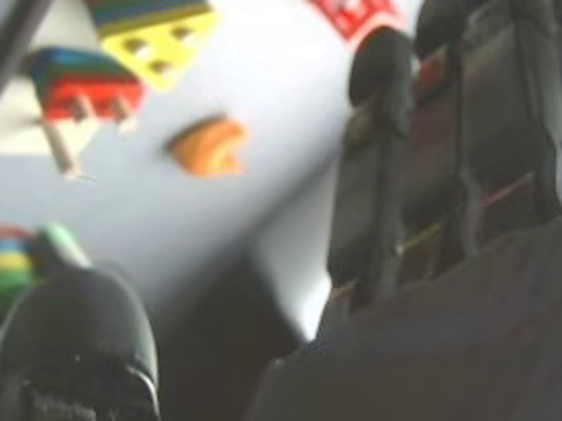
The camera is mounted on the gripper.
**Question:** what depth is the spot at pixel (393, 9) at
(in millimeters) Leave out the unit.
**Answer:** 383

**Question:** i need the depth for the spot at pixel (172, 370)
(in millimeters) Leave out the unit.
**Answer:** 864

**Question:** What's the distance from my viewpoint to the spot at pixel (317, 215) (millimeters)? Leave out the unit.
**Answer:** 714

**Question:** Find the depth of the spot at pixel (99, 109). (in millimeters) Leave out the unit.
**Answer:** 305

